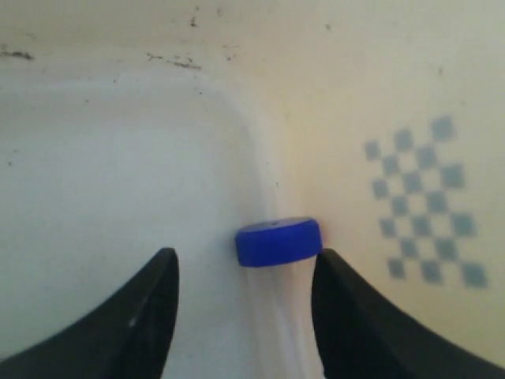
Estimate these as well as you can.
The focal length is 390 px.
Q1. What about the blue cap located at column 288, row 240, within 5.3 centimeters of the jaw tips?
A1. yes

